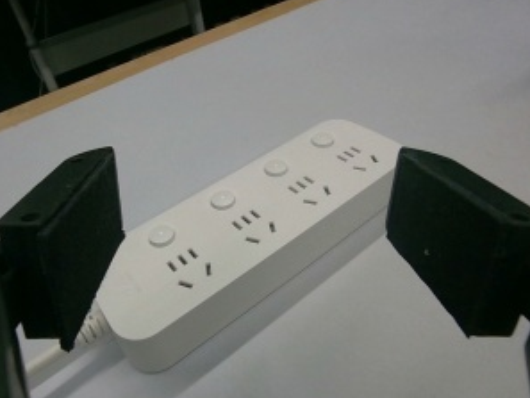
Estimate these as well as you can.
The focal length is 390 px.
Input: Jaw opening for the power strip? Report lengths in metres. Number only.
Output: 0.073
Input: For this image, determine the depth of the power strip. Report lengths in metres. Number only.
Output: 0.217
